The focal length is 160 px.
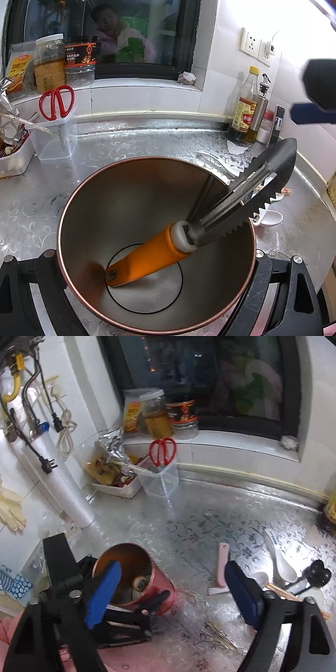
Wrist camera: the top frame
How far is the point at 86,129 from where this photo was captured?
34.6 cm

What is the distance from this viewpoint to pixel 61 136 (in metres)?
0.247

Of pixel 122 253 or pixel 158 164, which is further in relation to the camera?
pixel 122 253

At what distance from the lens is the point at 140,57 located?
397mm

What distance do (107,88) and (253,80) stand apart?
1.324ft

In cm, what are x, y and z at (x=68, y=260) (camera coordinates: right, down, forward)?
(-4.5, 4.3, 5.3)

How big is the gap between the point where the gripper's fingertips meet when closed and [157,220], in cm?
0.7

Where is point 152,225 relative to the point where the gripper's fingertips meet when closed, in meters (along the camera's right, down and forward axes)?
(0.000, 0.007, 0.000)

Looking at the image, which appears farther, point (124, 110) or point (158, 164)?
point (124, 110)

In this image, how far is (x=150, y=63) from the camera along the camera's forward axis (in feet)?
1.371

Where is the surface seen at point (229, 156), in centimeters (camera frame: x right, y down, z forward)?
(15.9, -3.2, 38.8)

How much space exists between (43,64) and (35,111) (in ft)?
0.388

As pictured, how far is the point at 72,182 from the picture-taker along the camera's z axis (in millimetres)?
235

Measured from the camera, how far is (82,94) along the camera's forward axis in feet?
0.995

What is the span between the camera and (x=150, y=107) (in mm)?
394

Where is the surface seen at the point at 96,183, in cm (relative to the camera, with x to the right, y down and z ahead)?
(-3.8, 0.8, 7.9)

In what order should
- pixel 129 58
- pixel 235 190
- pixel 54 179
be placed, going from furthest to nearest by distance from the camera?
pixel 129 58 → pixel 54 179 → pixel 235 190

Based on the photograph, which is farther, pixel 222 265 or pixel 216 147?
pixel 216 147

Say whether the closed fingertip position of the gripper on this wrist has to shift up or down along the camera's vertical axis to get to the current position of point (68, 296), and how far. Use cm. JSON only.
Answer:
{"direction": "down", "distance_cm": 9.9}

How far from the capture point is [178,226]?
0.084 m

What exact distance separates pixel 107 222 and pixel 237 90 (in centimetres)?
52.6

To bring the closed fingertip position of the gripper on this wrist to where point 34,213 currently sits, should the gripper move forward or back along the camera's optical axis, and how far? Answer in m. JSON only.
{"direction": "forward", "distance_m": 0.043}

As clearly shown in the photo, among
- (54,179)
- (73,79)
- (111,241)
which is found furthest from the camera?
(73,79)

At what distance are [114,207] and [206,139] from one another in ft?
1.233

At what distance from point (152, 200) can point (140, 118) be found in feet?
1.056

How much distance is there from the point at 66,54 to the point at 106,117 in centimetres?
19.5

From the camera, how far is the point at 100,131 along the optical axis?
1.192 ft
